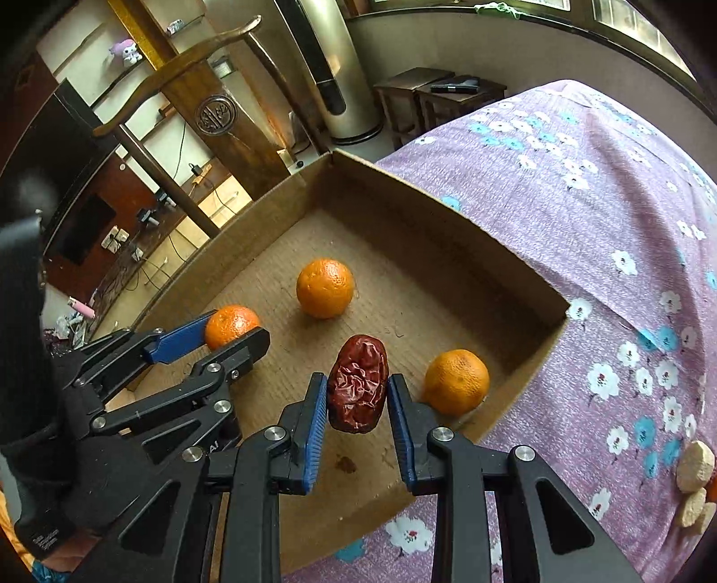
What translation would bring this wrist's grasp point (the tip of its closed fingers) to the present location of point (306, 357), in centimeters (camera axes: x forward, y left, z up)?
(4.0, 3.1, 0.6)

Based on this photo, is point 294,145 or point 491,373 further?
point 294,145

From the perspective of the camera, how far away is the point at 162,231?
1.243 meters

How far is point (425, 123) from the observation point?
1.056 m

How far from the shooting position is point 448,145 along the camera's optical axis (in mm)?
223

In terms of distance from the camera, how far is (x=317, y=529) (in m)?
0.125

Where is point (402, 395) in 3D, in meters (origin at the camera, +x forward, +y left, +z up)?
(0.101, -0.018, -0.033)

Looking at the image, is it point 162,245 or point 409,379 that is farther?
point 162,245

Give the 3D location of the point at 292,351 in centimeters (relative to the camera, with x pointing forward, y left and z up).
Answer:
(17.3, 4.0, -2.7)

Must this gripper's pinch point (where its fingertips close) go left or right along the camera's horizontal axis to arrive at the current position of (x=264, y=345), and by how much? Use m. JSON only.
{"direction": "left", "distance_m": 0.054}

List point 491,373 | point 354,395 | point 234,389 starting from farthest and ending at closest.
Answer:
1. point 234,389
2. point 491,373
3. point 354,395

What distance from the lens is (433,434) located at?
0.077 metres

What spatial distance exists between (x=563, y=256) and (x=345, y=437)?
0.630 ft

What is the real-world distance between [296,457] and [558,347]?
0.507ft

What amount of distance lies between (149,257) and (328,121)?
1.392 m

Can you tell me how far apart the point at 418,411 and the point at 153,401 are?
10.4 cm

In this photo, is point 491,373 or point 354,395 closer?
point 354,395

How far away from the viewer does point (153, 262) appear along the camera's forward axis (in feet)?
4.097

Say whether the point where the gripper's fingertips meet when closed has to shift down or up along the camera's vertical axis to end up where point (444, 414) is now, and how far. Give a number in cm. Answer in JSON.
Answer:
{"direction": "down", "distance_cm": 2.0}

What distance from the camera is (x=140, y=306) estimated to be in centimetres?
133.7

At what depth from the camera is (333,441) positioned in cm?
14.5

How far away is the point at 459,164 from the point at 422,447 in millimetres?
229

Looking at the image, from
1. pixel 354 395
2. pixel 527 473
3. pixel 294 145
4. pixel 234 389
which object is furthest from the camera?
pixel 294 145

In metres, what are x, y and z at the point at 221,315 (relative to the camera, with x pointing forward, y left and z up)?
(0.153, 0.081, -0.003)

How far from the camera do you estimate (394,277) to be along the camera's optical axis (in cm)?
17.6

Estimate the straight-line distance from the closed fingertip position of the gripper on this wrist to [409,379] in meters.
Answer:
0.036

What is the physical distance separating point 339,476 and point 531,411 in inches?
4.54
